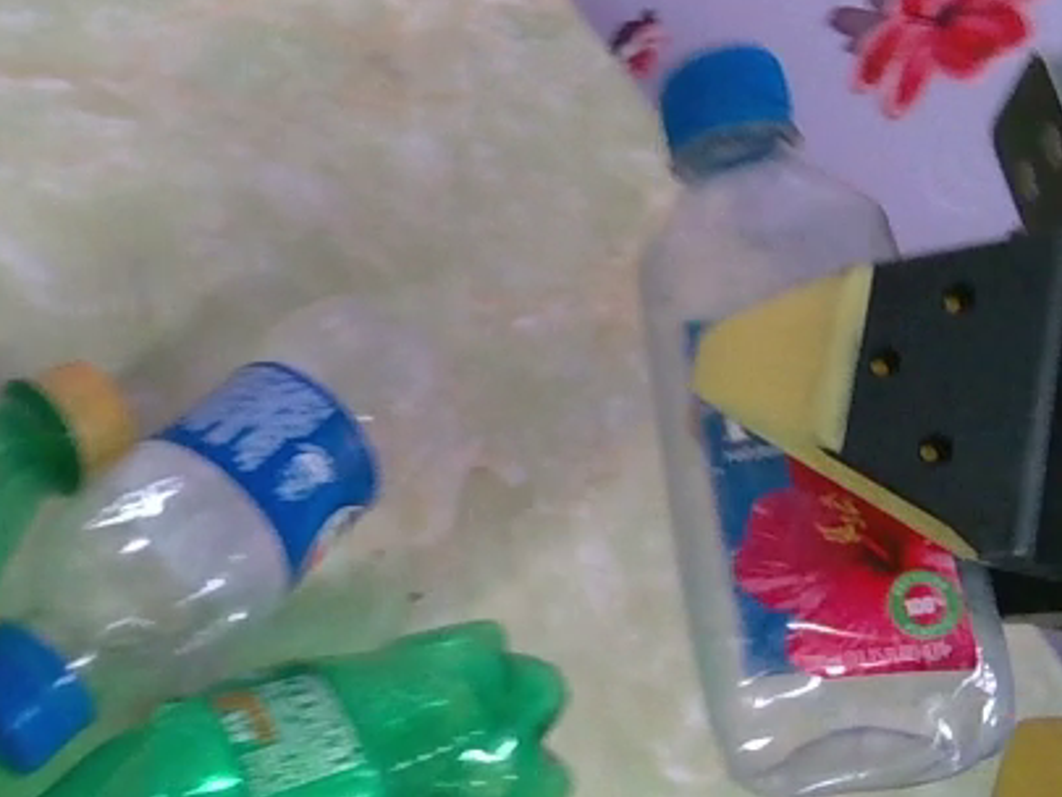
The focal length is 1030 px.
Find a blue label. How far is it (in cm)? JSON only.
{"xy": [268, 428], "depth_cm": 26.6}
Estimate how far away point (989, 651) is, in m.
0.193
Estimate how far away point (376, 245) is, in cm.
41.0
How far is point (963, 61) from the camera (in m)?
0.552
